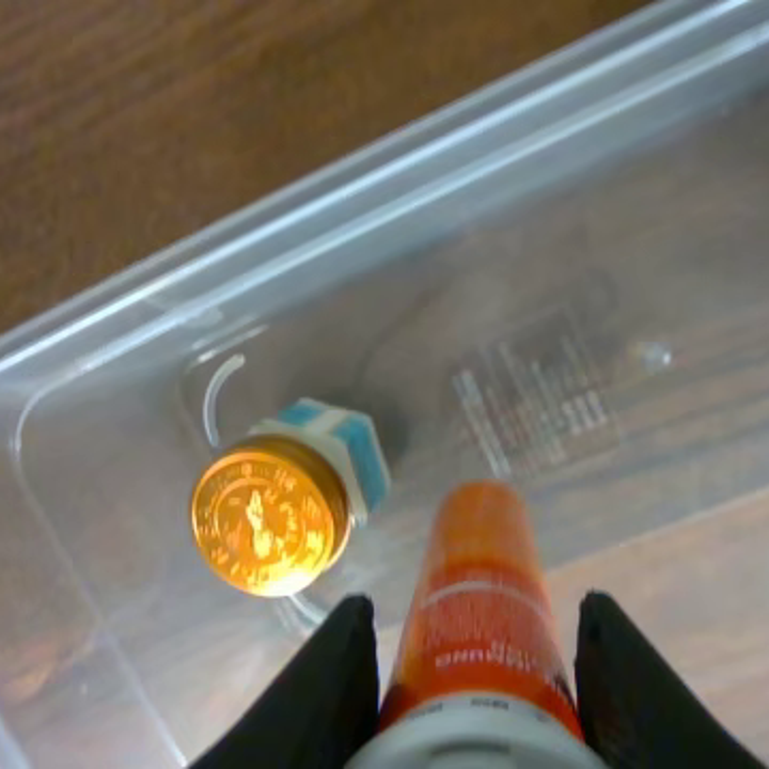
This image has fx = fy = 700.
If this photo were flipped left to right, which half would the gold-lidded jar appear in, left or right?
right
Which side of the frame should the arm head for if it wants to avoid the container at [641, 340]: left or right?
left
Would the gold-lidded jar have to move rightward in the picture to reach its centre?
yes
